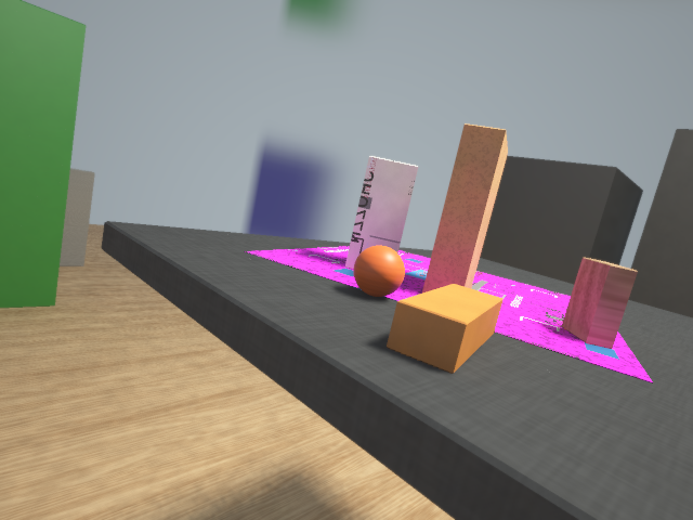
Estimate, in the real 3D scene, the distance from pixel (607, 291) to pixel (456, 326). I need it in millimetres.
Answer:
186 millimetres.
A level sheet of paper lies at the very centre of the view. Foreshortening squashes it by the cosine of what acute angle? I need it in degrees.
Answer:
81 deg.
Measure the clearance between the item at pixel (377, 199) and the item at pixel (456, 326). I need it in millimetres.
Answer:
115 millimetres.
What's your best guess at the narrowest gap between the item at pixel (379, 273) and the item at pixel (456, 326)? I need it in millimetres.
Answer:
35 millimetres.
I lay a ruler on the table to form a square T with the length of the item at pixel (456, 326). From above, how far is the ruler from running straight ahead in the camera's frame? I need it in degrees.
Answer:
60 deg.
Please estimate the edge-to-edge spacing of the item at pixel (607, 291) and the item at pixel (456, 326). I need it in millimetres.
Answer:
87 millimetres.
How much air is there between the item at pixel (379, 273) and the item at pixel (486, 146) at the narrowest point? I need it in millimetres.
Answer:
47 millimetres.
